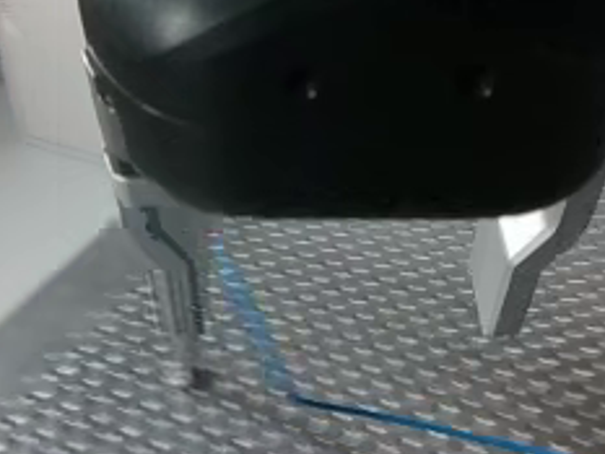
Operator: How far back from the lens is the thin post near (196,372)? Measure in metres. Answer in JSON.
Robot: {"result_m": 0.455}
Operator: Work out how far the spot at pixel (219,242) is from the camera's viewpoint. Measure in metres. Answer in JSON.
Robot: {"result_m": 0.553}
Operator: Is the spot at pixel (1,361) set back farther from the camera than the spot at pixel (50,76)? Answer in JSON.
Robot: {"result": false}
Operator: Find the distance between the spot at pixel (476,416) and the camera. Measure in metres. Answer in JSON.
Robot: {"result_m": 0.434}
Operator: Quick sanity check: the spot at pixel (157,325) more than 1 meter out from the camera? Answer in JSON.
Robot: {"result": false}
Operator: From the camera, how far is the spot at pixel (382,395)? Measure in metres. Answer in JSON.
Robot: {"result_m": 0.444}
